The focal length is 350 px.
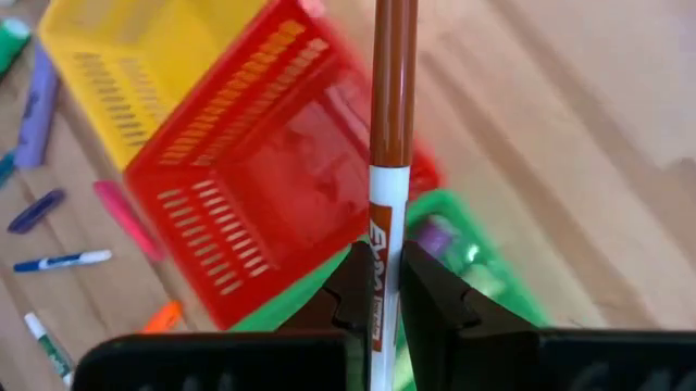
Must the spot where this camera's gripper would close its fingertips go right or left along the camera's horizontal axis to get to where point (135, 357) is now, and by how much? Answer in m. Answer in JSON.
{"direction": "left", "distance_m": 0.033}

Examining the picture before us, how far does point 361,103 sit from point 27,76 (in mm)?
324

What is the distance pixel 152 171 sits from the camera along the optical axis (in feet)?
0.69

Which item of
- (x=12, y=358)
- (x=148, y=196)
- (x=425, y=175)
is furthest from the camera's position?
(x=12, y=358)

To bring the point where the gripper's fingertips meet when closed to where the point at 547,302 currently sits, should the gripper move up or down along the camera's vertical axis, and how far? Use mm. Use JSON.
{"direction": "down", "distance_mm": 39}

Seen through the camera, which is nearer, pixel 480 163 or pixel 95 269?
pixel 480 163

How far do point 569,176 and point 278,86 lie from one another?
165mm

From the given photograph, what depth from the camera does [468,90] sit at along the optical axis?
0.608 feet

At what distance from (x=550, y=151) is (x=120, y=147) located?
241 mm

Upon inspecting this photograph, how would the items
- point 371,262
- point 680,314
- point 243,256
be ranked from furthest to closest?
point 243,256 → point 680,314 → point 371,262

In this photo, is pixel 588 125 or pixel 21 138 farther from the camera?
pixel 21 138

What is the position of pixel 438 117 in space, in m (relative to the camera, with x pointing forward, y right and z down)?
(0.193, 0.047, -0.042)

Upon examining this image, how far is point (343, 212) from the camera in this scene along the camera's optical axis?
8.61 inches

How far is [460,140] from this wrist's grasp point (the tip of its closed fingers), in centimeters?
10.5

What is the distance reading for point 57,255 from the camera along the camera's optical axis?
33.8cm

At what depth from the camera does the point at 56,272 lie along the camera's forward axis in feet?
1.12

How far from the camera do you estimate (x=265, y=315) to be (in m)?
0.18

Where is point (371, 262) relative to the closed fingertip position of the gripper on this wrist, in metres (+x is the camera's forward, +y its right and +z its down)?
(-0.019, -0.006, -0.001)

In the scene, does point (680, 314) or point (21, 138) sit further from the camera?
point (21, 138)

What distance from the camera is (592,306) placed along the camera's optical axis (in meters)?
0.18

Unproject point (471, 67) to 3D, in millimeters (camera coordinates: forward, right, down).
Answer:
(183, 61, -66)

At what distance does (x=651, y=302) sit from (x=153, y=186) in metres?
0.28

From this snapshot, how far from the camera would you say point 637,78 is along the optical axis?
0.16 metres

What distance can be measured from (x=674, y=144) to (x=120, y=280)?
0.40 m

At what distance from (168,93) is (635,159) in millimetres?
289

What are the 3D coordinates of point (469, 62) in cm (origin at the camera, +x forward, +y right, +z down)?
(18.3, 6.0, -6.9)

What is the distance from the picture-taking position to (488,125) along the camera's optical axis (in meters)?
0.18
